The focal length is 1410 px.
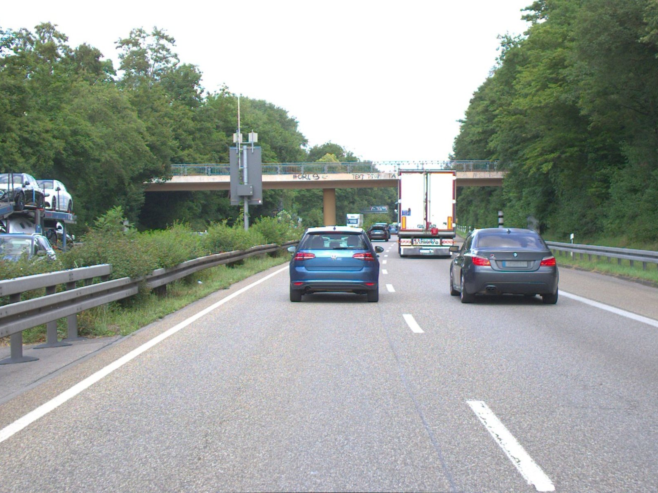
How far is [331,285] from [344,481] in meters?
17.1

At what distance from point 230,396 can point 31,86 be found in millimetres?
62952

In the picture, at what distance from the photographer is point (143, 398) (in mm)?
12784

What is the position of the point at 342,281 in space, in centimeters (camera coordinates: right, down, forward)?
(26, 63, 2585)

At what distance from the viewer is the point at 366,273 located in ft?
84.7

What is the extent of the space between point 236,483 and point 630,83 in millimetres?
50591

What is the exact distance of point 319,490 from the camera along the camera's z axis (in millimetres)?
8461

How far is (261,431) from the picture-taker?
35.2ft

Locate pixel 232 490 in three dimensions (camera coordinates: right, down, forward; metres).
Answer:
(-0.57, 1.44, 8.39)

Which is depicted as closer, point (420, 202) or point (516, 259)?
point (516, 259)

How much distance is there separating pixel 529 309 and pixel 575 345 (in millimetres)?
7285

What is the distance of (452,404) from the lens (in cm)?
1236

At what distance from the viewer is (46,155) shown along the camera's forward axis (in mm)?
74512

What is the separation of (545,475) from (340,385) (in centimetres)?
519

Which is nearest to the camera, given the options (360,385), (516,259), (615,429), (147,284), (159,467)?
(159,467)

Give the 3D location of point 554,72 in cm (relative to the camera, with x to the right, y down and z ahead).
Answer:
(1067, -818, 6653)

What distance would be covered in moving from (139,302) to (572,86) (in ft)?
157

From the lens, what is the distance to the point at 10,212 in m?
45.8

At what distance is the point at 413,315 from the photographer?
80.1 feet

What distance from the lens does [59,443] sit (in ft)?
33.0

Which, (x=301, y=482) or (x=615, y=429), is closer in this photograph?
(x=301, y=482)

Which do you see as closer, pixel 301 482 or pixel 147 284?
pixel 301 482

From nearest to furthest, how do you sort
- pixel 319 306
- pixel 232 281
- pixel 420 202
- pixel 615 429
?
pixel 615 429, pixel 319 306, pixel 232 281, pixel 420 202
